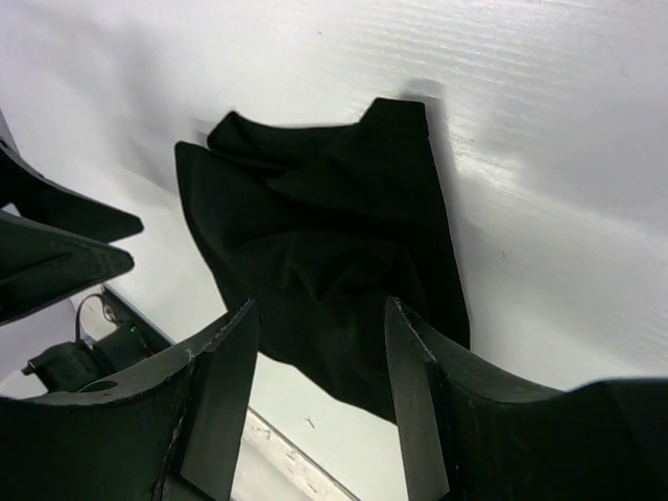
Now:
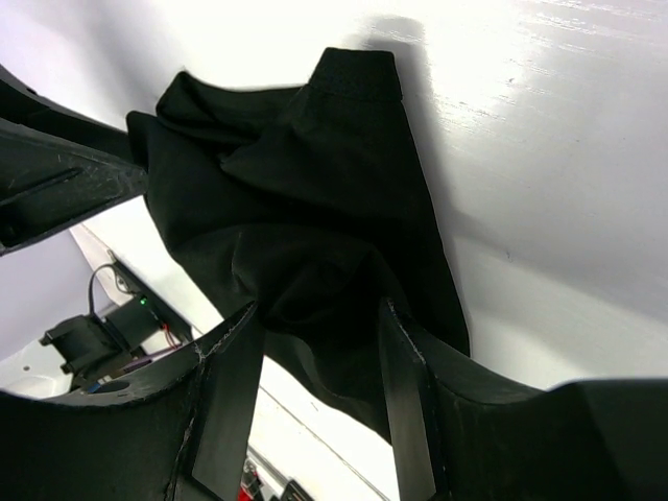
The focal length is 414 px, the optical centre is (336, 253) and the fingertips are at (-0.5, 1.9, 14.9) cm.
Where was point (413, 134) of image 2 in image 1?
[435, 161]
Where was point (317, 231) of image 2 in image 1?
[354, 235]
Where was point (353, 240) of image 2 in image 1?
[384, 241]
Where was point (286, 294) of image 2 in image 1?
[334, 281]
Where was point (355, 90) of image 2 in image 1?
[397, 127]
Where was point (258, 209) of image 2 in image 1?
[301, 219]
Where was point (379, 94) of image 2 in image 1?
[414, 131]
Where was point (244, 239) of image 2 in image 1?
[298, 241]
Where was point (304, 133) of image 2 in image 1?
[345, 160]
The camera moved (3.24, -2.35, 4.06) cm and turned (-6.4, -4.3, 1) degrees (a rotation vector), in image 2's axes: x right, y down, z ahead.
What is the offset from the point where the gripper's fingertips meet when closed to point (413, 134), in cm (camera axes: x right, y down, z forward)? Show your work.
Same point in image 1: (435, 161)
Lens distortion: small
With the camera's turn undone = (435, 161) rotated by (6.4, 4.3, -1) degrees = (470, 106)
Parallax in x = 470 - 413 = 57 px
Pixels from centre = 470 - 336 = 134 px
Depth = (focal length * move right - pixels from centre * move ahead) / parallax = (414 * 3.24 - 134 * 4.06) / 57 = (1341.36 - 544.04) / 57 = 797.32 / 57 = 14.0 cm
Right of the camera = (x - centre x) * depth / focal length = (413 - 336) * 14.0 / 414 = 2.6 cm
Down from the camera = (y - centre y) * depth / focal length = (134 - 253) * 14.0 / 414 = -4.0 cm
Offset = (right, down, depth) - fingertips = (2.6, -4.0, 14.0) - (-0.5, 1.9, 14.9) = (3.1, -5.9, -0.9) cm
Between the fingers? no
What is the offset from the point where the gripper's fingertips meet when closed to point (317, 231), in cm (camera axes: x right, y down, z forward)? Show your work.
Same point in image 1: (354, 235)
Lens distortion: small
With the camera's turn undone = (354, 235) rotated by (6.4, 4.3, -1) degrees = (385, 187)
Parallax in x = 385 - 317 = 68 px
Pixels from centre = 385 - 336 = 49 px
Depth = (focal length * move right - pixels from centre * move ahead) / parallax = (414 * 3.24 - 49 * 4.06) / 68 = (1341.36 - 198.94) / 68 = 1142.42 / 68 = 16.8 cm
Right of the camera = (x - centre x) * depth / focal length = (317 - 336) * 16.8 / 414 = -0.8 cm
Down from the camera = (y - centre y) * depth / focal length = (231 - 253) * 16.8 / 414 = -0.9 cm
Offset = (right, down, depth) - fingertips = (-0.8, -0.9, 16.8) - (-0.5, 1.9, 14.9) = (-0.3, -2.8, 1.9) cm
Between the fingers? no
